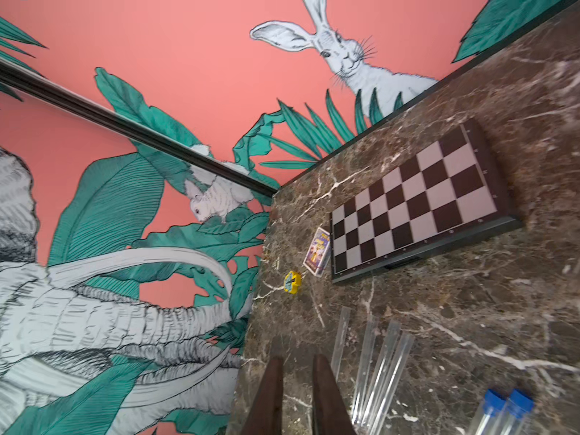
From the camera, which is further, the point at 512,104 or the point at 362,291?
the point at 362,291

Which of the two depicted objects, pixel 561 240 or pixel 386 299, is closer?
pixel 561 240

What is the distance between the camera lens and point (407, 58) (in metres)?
0.420

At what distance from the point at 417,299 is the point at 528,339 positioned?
0.117 meters

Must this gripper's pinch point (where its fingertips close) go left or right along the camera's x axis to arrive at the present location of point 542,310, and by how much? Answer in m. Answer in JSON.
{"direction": "right", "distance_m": 0.240}

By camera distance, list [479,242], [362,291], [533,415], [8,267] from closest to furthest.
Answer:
[533,415], [479,242], [362,291], [8,267]

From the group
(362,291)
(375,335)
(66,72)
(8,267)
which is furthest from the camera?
(66,72)

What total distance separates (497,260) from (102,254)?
818 mm

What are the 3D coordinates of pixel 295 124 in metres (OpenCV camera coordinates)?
(0.016, -0.214, 0.613)

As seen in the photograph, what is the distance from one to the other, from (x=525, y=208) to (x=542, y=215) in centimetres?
1.6

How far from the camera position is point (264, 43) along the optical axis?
45.0cm

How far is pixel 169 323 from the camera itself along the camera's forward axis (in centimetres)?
69.3

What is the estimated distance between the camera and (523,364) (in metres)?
0.225

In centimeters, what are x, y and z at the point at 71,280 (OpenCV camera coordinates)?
(-53.3, 14.3, 60.5)

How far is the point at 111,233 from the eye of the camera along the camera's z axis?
0.665 m

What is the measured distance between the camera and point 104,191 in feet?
2.222

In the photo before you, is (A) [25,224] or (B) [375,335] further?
(A) [25,224]

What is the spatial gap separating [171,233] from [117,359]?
327 mm

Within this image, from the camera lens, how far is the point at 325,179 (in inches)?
24.50

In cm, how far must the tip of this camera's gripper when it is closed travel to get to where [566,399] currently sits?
27.0

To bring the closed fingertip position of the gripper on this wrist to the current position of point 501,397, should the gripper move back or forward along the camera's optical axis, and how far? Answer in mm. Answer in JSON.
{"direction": "forward", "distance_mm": 132}

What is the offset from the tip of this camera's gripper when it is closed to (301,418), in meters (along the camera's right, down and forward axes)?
(0.019, 0.298, 0.352)

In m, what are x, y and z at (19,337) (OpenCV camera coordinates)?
(-0.594, 0.246, 0.542)

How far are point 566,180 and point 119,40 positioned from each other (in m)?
0.741

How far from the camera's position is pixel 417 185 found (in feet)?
1.152

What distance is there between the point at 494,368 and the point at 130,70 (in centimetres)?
80.2

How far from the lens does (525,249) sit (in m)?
0.250
